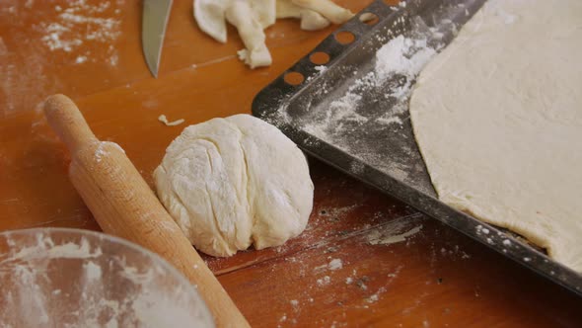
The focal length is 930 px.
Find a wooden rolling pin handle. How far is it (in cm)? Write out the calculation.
Pixel: (68, 123)
Edge pixels: (49, 97), (84, 144)
Apparent size = √((84 - 49)² + (144 - 97)²) = 59 px
Physical size ≈ 6.0 cm
Depth = focal length × physical size / apparent size = 930 × 6.0 / 59 = 94.6 cm
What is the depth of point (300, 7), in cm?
119.8
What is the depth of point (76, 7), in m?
1.226
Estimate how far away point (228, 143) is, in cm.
91.8
